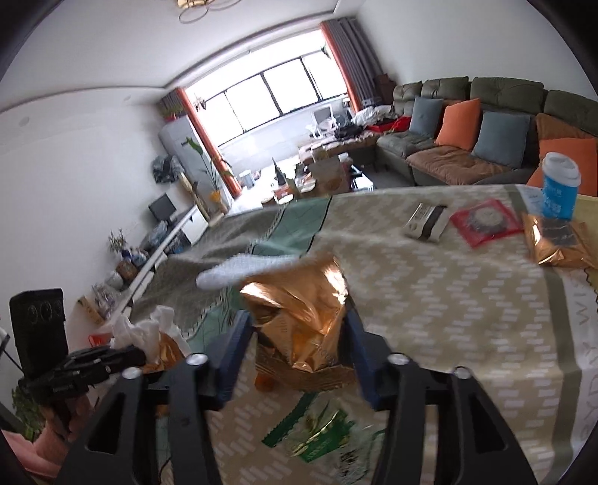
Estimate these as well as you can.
Input: Give me the range from the camera to the crinkled copper-gold foil snack bag seen at 302,321. Answer in a sentence.
Output: In this image, the depth of the crinkled copper-gold foil snack bag seen at 302,321 is roughly 109 mm.
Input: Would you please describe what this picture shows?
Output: A gripper holds a crinkled shiny packet above a cloth-covered table scattered with wrappers and packets, in a living room with a sofa and a large window behind.
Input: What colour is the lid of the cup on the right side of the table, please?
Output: White
Input: So how far away from us is the red square packet seen at 486,222 in this picture? Answer in a sentence.
Output: Relative to the camera, the red square packet seen at 486,222 sits at a depth of 175 mm.
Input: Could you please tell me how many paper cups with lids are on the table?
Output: One cup
